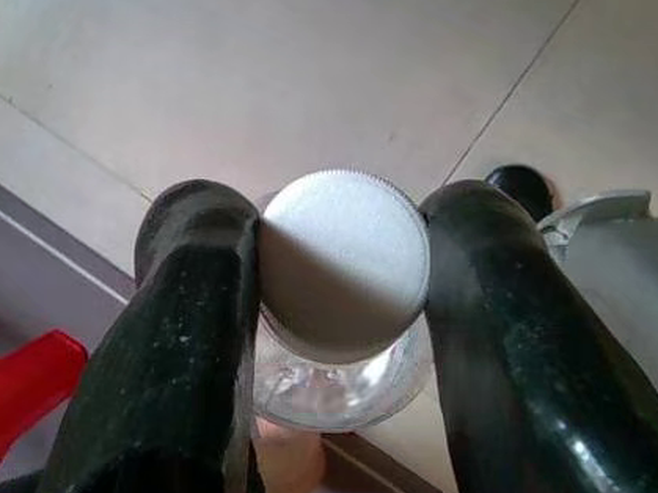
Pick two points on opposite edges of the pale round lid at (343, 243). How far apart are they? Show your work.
Real span ≈ 2.7 cm
Edge pixels: (343, 171), (343, 361)
Span in pixels = 361 − 171 = 190 px
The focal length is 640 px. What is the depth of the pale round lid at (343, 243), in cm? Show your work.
Distance = focal length × real span / span in pixels = 640 × 2.7 / 190 = 9.1 cm
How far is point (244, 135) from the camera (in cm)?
66.9
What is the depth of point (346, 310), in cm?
9.1
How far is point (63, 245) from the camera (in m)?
0.727
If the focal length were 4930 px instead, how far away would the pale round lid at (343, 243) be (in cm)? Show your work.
Distance = focal length × real span / span in pixels = 4930 × 2.7 / 190 = 70.1 cm
